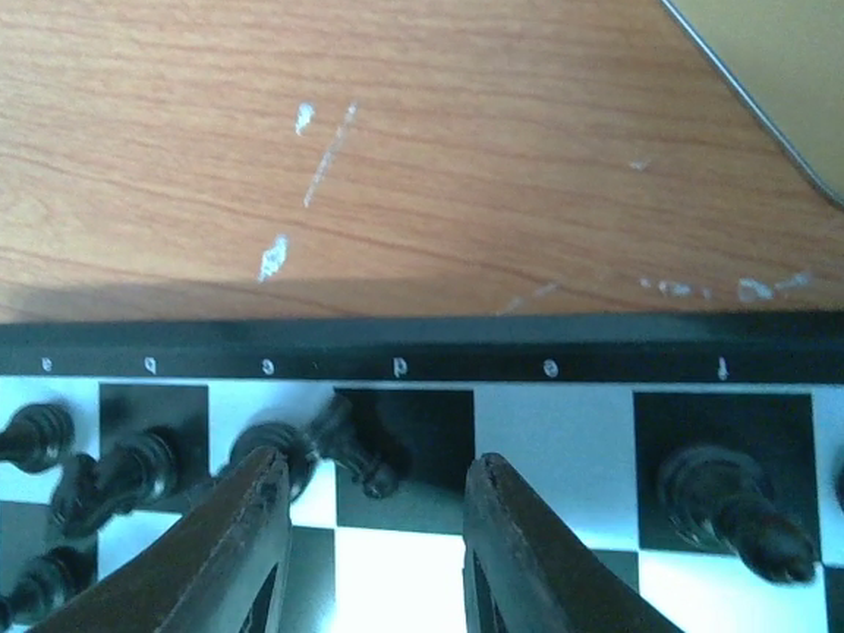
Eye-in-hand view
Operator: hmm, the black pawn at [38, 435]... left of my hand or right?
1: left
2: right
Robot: 1
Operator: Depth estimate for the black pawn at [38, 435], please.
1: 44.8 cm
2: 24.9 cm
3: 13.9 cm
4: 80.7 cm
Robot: 3
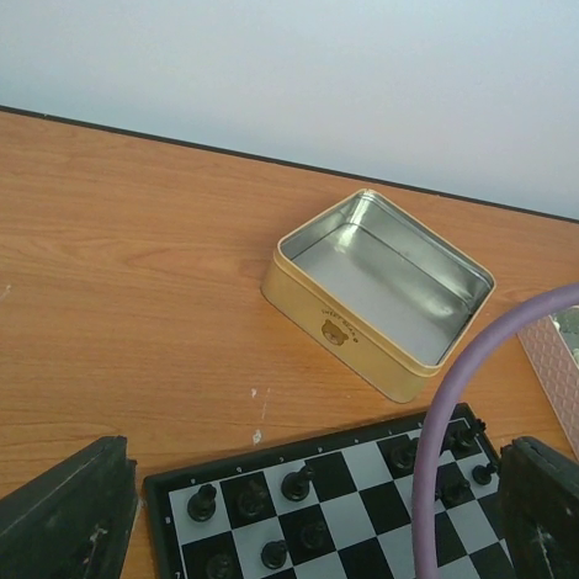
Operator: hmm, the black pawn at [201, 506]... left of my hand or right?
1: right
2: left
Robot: 2
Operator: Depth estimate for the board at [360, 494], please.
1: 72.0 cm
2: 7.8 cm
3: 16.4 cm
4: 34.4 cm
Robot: 4
